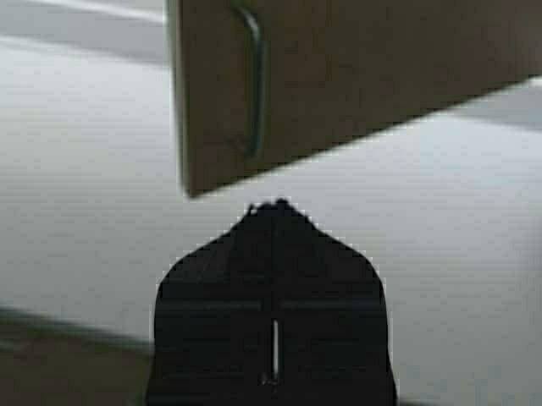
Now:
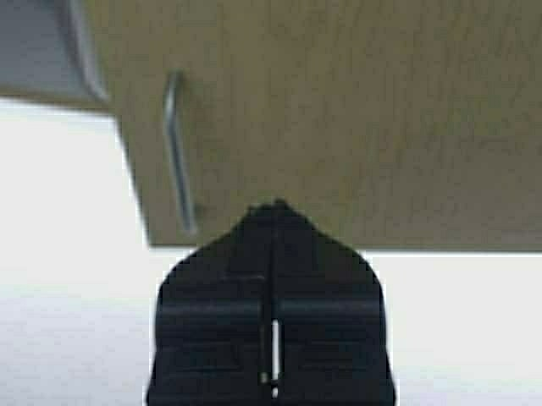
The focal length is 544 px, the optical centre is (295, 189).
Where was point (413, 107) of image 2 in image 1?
out of view
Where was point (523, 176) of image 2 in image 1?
out of view
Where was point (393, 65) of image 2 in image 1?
out of view
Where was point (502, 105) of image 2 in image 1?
out of view
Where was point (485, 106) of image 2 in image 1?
out of view
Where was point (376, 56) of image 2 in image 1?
out of view
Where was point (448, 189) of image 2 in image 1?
out of view
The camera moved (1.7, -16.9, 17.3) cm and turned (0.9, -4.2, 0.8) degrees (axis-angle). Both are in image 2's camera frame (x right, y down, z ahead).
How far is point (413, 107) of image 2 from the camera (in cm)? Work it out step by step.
Match in image 1: out of view, so can't triangulate
Depth ≈ 27.8 cm
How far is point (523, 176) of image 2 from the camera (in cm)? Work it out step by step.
Match in image 1: out of view, so can't triangulate
Depth ≈ 30.9 cm
